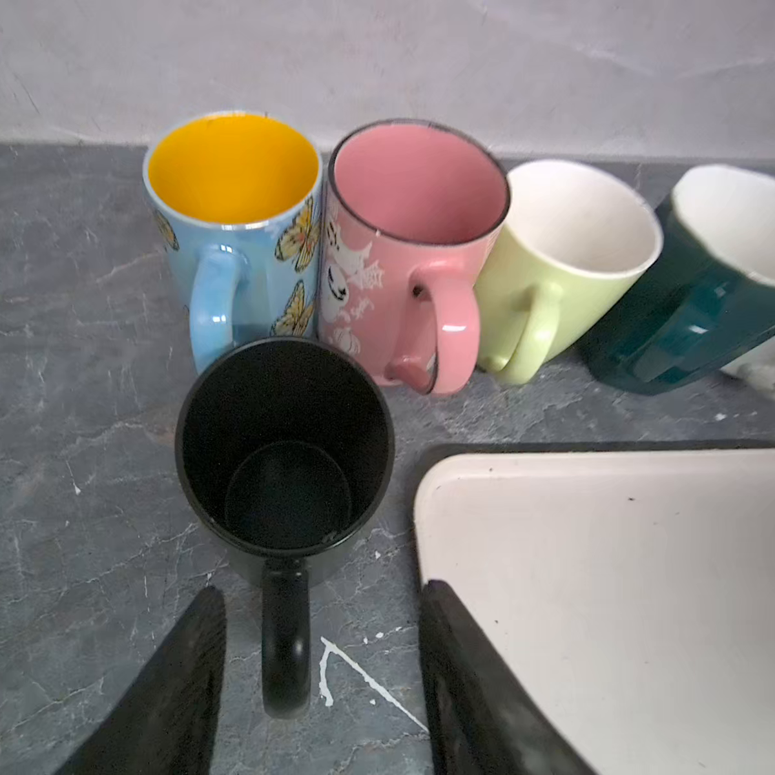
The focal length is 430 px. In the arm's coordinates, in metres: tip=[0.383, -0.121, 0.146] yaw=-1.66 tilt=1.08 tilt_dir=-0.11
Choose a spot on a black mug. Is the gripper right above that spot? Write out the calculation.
Black mug: at (284, 456)
Where the gripper would land: (310, 644)
Offset right in the image ≈ -0.013 m
Offset up in the image ≈ 0.090 m
Image right, in the arm's axes = (cos(yaw), sin(yaw)) = (cos(-1.66), sin(-1.66)) = (-0.089, -0.996)
Image up, in the arm's axes = (-sin(yaw), cos(yaw)) = (0.996, -0.089)
Move = offset right * image right + offset up * image up = -0.013 * (-0.089, -0.996) + 0.090 * (0.996, -0.089) = (0.091, 0.005) m
Target = tip + move = (0.383, -0.121) + (0.091, 0.005) = (0.474, -0.116) m
Distance to move = sqrt(0.091^2 + 0.005^2) = 0.091 m
Lined up (within 0.02 m)? 0.091 >= 0.02, so no
